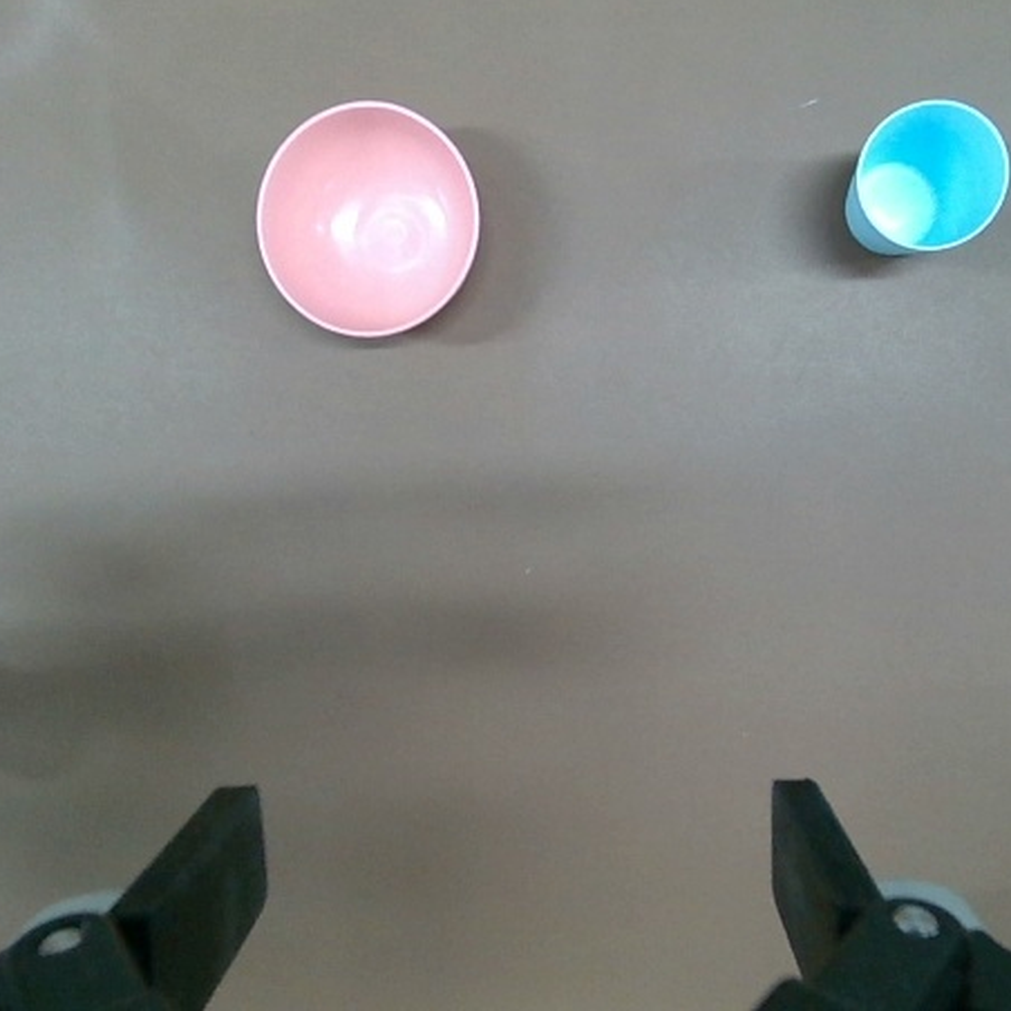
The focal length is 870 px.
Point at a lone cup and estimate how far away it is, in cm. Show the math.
Location: (927, 177)
Opposite edges: (928, 101), (928, 251)
Apparent size = 251 - 101 = 150 px
True size ≈ 8.3 cm
Depth = focal length × true size / apparent size = 870 × 8.3 / 150 = 48.1 cm
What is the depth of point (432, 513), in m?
0.56
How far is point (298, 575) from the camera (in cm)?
58.0
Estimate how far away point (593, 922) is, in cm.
58.3
